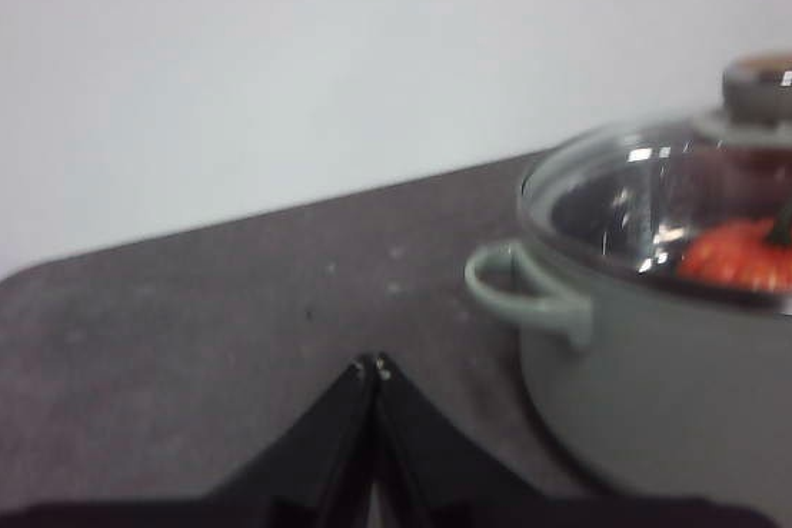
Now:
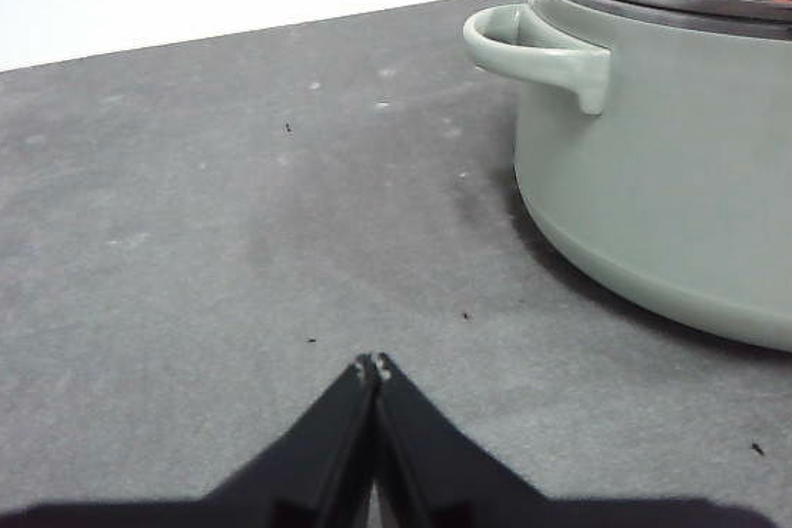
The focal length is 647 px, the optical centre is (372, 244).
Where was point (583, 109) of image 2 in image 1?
[574, 349]
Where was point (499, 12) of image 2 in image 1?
[493, 253]
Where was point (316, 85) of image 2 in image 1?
[332, 268]
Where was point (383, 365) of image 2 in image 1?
on the gripper
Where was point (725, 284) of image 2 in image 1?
hidden
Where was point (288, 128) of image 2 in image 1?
[309, 315]
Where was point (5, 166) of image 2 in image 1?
[48, 367]
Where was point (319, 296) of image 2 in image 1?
hidden
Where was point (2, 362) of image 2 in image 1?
out of view
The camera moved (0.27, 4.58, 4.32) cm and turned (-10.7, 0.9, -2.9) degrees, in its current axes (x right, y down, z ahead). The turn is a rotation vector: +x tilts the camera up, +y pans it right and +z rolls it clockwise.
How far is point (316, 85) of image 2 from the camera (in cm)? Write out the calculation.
In image 1: (332, 268)
Lens distortion: small
Without the rotation = (332, 268) rotated by (10.7, -0.9, 2.9) degrees = (323, 144)
Disparity in y = 144 - 85 = 59 px
Pixels from centre = 144 - 244 = -100 px
Depth = (focal length * move down - pixels from centre * move ahead) / disparity = (647 * 4.58 - (-100) * 4.32) / 59 = (2963.26 - (-432)) / 59 = 3395.26 / 59 = 57.5 cm
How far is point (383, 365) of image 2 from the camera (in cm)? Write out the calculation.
In image 1: it moves with the camera, so can't triangulate
Estimated depth ≈ 12.7 cm
